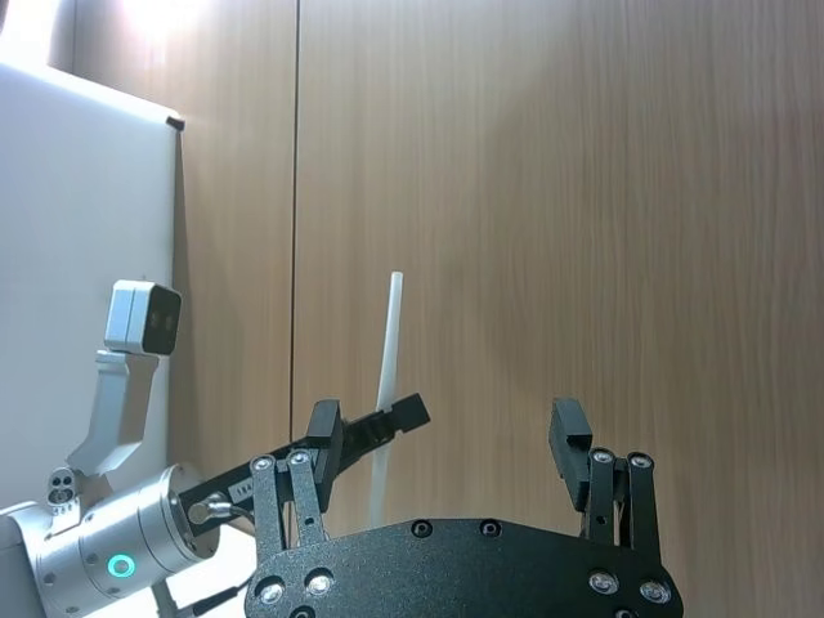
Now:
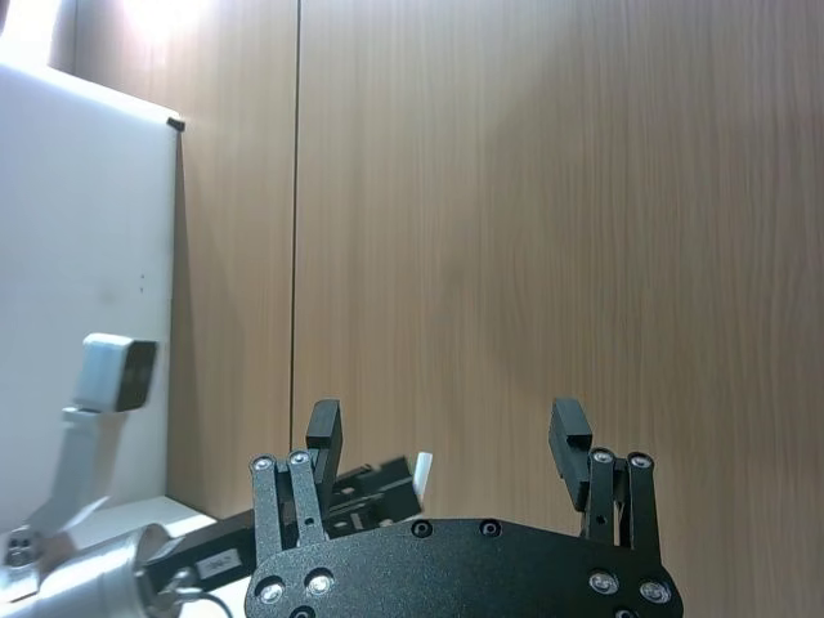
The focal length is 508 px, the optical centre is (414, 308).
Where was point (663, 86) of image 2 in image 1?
[663, 84]
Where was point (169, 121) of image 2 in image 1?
[168, 120]
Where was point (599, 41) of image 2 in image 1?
[598, 39]
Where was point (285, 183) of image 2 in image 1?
[284, 182]
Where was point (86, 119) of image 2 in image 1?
[86, 118]
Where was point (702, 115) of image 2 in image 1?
[701, 113]
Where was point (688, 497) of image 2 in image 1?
[687, 495]
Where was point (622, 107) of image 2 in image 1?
[621, 105]
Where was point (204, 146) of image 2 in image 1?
[203, 145]
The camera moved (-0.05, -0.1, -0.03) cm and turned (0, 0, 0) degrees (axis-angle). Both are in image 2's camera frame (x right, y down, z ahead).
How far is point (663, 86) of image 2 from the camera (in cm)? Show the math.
Same point in image 1: (663, 84)
Lens distortion: small
Corrected for the turn = (663, 84) rotated by (0, 0, 0) degrees = (663, 84)
Parallax in y = 84 − 86 = -2 px, too small to triangulate
Depth by eye ≈ 37.9 cm
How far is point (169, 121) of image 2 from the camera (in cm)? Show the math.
Same point in image 1: (168, 120)
Lens distortion: small
Corrected for the turn = (168, 120) rotated by (0, 0, 0) degrees = (168, 120)
Parallax in x = 168 − 169 = -1 px, too small to triangulate
Depth by eye ≈ 87.8 cm
